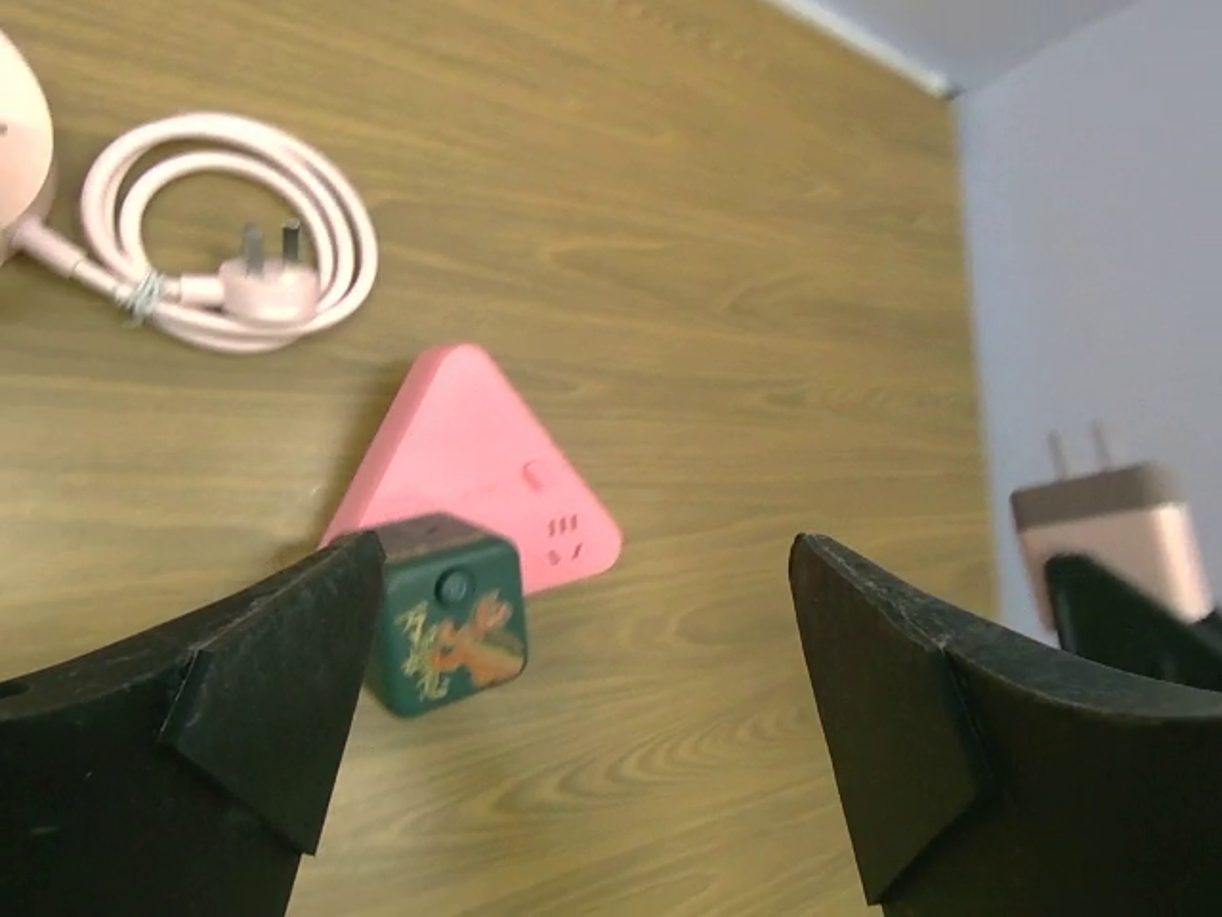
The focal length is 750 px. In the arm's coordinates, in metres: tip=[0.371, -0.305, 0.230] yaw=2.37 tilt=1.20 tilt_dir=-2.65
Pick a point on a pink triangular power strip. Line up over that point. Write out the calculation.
Pink triangular power strip: at (461, 447)
Going straight down, the gripper lands at: (290, 587)
Offset right in the picture ~ 0.054 m
Offset up in the picture ~ 0.059 m
Picture right, in the arm's axes = (cos(yaw), sin(yaw)) = (cos(2.37), sin(2.37)) = (-0.717, 0.697)
Picture up, in the arm's axes = (-sin(yaw), cos(yaw)) = (-0.697, -0.717)
Move = offset right * picture right + offset up * picture up = 0.054 * (-0.717, 0.697) + 0.059 * (-0.697, -0.717) = (-0.080, -0.005) m
Target = tip + move = (0.371, -0.305) + (-0.080, -0.005) = (0.291, -0.310) m
Length of the move = sqrt((-0.080)**2 + (-0.005)**2) = 0.080 m
Lined up before moving (within 0.02 m)? 0.080 >= 0.02, so no
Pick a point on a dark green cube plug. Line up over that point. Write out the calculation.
Dark green cube plug: at (451, 629)
Going straight down, the gripper lands at: (290, 587)
Offset right in the picture ~ 0.032 m
Offset up in the picture ~ -0.017 m
Picture right, in the arm's axes = (cos(yaw), sin(yaw)) = (cos(2.37), sin(2.37)) = (-0.717, 0.697)
Picture up, in the arm's axes = (-sin(yaw), cos(yaw)) = (-0.697, -0.717)
Move = offset right * picture right + offset up * picture up = 0.032 * (-0.717, 0.697) + (-0.017) * (-0.697, -0.717) = (-0.011, 0.034) m
Target = tip + move = (0.371, -0.305) + (-0.011, 0.034) = (0.360, -0.271) m
Length of the move = sqrt((-0.011)**2 + 0.034**2) = 0.036 m
Lined up before moving (within 0.02 m)? 0.036 >= 0.02, so no
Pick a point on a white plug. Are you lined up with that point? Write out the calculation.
White plug: at (270, 291)
Going straight down, the gripper lands at: (290, 587)
Offset right in the picture ~ -0.026 m
Offset up in the picture ~ 0.114 m
Picture right, in the arm's axes = (cos(yaw), sin(yaw)) = (cos(2.37), sin(2.37)) = (-0.717, 0.697)
Picture up, in the arm's axes = (-sin(yaw), cos(yaw)) = (-0.697, -0.717)
Move = offset right * picture right + offset up * picture up = -0.026 * (-0.717, 0.697) + 0.114 * (-0.697, -0.717) = (-0.061, -0.100) m
Target = tip + move = (0.371, -0.305) + (-0.061, -0.100) = (0.310, -0.405) m
Length of the move = sqrt((-0.061)**2 + (-0.100)**2) = 0.117 m
Lined up (within 0.02 m)? 0.117 >= 0.02, so no
